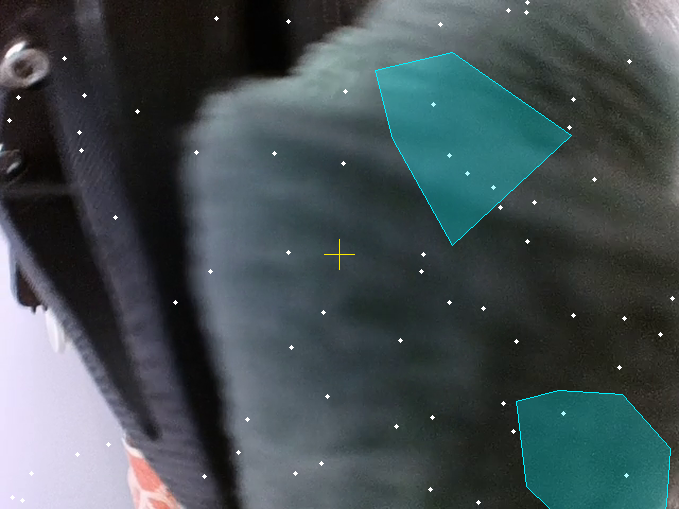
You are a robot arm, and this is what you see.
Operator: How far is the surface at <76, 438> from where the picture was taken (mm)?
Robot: 383
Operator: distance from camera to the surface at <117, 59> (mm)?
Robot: 21
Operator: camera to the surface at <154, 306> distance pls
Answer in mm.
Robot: 28
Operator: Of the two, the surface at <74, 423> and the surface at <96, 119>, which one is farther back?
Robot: surface at <74, 423>
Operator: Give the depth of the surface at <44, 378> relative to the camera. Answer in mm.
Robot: 377
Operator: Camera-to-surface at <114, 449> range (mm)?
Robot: 412
